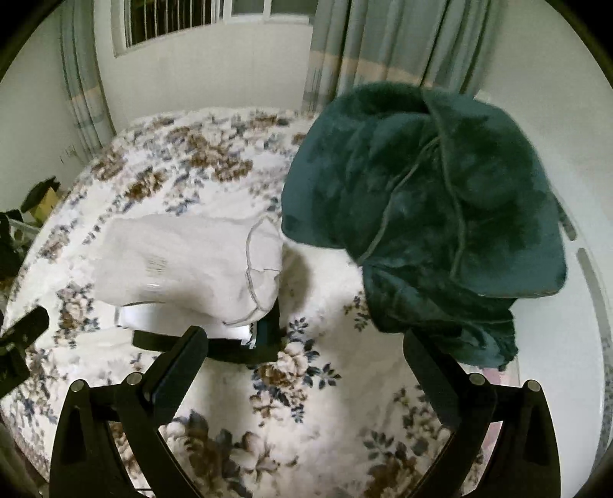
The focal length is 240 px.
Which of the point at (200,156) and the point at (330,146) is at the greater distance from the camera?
the point at (200,156)
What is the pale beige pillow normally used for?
It is normally used to support a person's head while they rest or sleep.
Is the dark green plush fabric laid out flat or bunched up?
Bunched up
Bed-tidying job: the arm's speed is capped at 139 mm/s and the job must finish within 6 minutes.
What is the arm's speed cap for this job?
139 mm/s
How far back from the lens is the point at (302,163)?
about 45.5 cm
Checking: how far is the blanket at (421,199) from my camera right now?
about 41.5 cm
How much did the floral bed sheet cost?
I can't tell the price of the sheet from the photo.
